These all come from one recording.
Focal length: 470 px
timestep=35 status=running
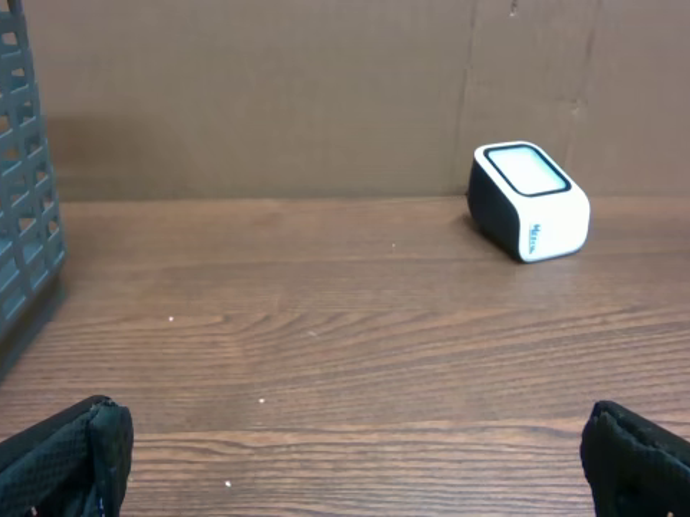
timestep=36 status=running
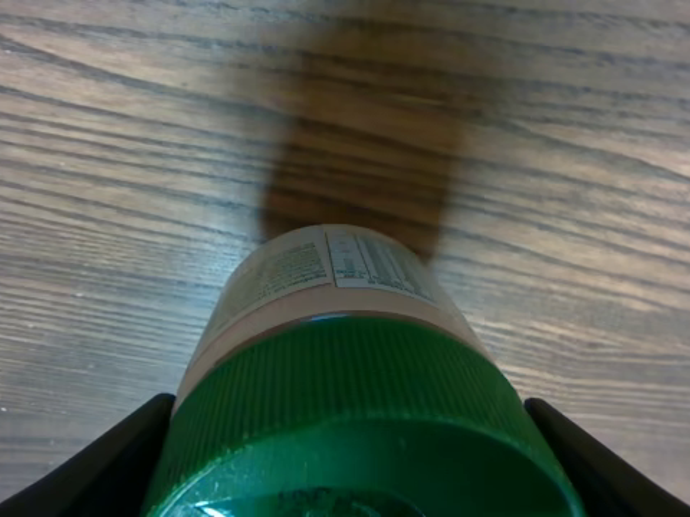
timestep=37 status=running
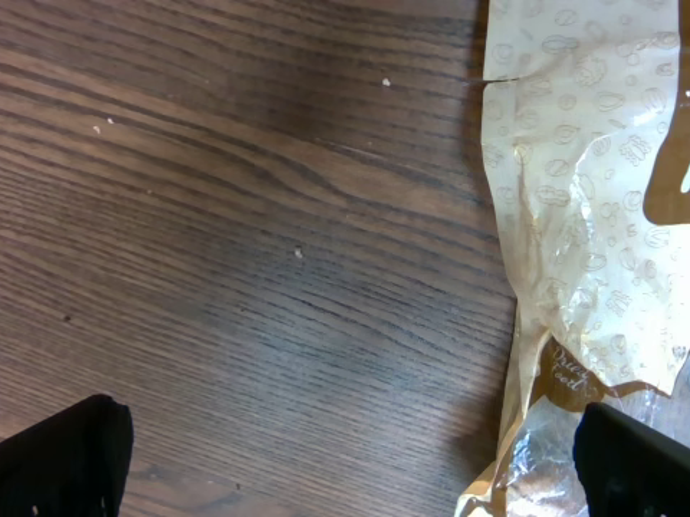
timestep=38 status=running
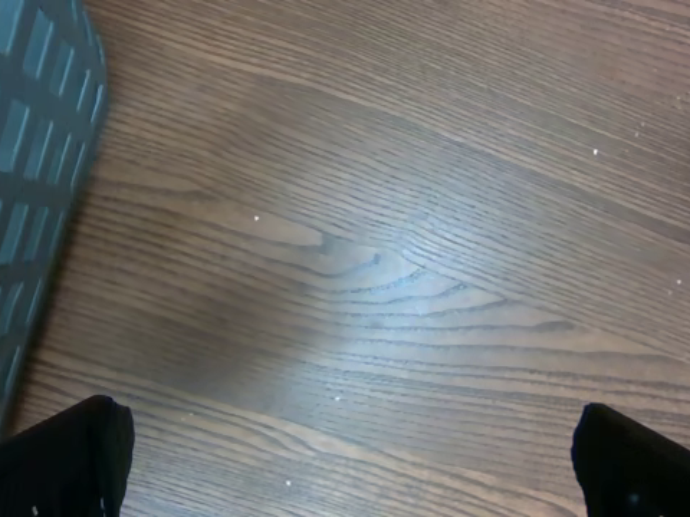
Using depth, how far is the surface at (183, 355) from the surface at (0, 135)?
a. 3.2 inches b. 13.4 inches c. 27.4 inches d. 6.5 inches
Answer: d
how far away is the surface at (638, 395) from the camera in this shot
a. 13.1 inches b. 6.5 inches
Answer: a
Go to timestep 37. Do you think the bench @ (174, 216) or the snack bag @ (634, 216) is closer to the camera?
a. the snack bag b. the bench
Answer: a
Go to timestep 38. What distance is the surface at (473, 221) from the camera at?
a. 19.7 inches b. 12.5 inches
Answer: b
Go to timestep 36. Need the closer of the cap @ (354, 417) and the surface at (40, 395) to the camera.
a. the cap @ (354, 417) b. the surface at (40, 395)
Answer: a
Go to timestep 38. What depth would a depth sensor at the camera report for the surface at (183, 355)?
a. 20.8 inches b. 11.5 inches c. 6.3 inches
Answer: b
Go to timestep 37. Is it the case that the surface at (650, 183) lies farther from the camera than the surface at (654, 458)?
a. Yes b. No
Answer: a
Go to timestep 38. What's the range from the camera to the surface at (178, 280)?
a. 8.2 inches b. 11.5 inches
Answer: b
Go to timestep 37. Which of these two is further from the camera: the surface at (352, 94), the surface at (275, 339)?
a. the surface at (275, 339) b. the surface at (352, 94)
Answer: a
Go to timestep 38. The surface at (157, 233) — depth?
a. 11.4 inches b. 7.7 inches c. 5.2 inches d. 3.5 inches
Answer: a
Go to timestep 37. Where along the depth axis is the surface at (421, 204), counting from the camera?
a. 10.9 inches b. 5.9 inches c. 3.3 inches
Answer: b
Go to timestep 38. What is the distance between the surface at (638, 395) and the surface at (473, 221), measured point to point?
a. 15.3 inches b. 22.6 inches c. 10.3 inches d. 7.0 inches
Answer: d
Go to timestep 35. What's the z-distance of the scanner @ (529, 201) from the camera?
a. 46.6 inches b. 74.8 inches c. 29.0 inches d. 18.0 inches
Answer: d
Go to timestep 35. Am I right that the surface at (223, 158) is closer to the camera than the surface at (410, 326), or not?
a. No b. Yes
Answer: a
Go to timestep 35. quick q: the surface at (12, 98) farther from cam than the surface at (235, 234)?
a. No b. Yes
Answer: a
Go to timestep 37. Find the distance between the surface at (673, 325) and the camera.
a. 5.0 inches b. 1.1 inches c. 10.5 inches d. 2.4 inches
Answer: a
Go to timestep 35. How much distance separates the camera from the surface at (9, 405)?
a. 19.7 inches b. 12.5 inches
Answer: b
